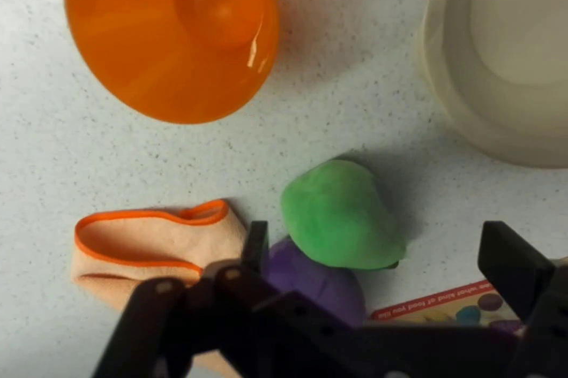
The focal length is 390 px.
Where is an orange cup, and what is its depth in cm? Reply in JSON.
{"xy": [173, 57], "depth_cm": 19.9}
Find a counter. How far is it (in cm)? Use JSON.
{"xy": [47, 169], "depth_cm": 26.9}
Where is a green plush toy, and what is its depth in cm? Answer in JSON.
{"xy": [342, 214], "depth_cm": 21.4}
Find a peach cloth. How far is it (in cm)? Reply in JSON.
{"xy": [159, 241], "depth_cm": 28.9}
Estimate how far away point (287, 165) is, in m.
0.257
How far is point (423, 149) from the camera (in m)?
0.245
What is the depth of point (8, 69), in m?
0.237
